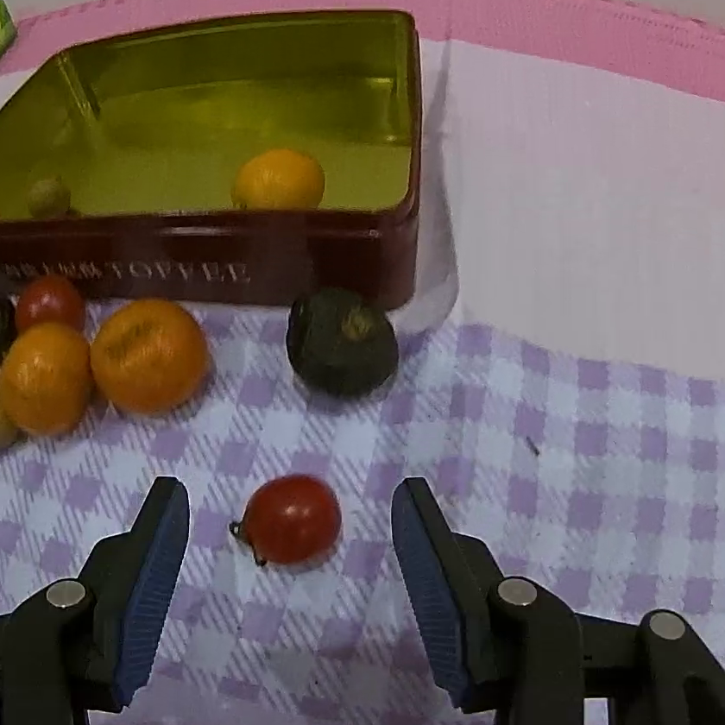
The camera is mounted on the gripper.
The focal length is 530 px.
Need the closer of the red tomato at (x=289, y=521) and the dark fruit at (x=342, y=342) to the camera.
Answer: red tomato
How wide must the gripper open to fit around the dark fruit at (x=342, y=342) (cm)? A rough figure will do. Just the number.
Answer: 4
will need to grip the red tomato at (x=289, y=521), how wide is it
Give it in cm. A rough figure will do. Just the number.
Answer: 3
